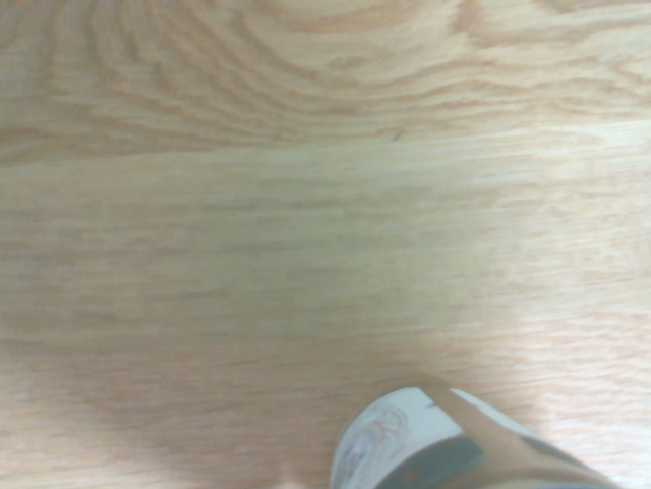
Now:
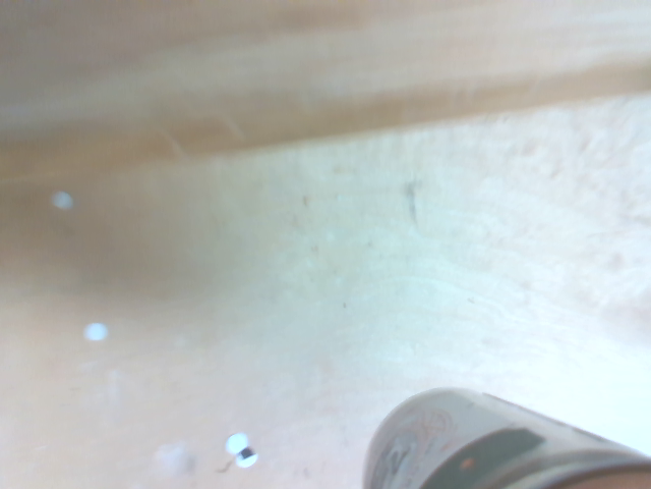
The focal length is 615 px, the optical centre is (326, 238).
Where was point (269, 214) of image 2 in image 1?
out of view
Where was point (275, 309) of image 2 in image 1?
out of view
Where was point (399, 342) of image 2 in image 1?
out of view
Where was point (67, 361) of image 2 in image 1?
out of view
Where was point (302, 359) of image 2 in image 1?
out of view
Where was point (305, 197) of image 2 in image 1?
out of view
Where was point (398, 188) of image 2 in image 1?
out of view
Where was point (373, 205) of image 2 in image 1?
out of view
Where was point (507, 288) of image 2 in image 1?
out of view
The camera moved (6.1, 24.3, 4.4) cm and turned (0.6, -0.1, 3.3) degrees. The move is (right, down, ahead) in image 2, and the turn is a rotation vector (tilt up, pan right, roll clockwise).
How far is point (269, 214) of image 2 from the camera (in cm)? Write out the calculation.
Match in image 1: out of view, so can't triangulate
Depth ≈ 28.0 cm
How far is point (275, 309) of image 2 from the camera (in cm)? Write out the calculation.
Match in image 1: out of view, so can't triangulate
Depth ≈ 27.8 cm
